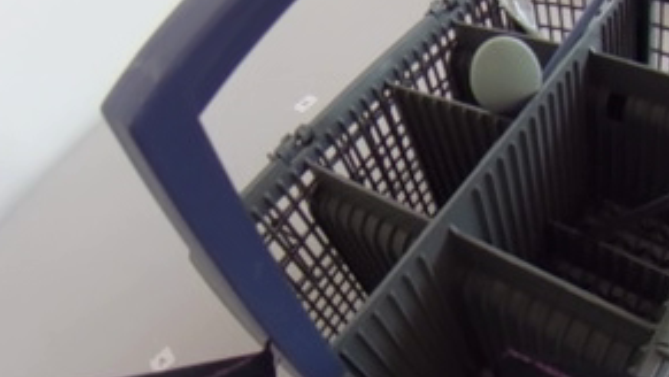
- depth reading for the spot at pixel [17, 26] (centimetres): 50
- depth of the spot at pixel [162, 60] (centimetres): 8
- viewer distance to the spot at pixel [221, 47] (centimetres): 8
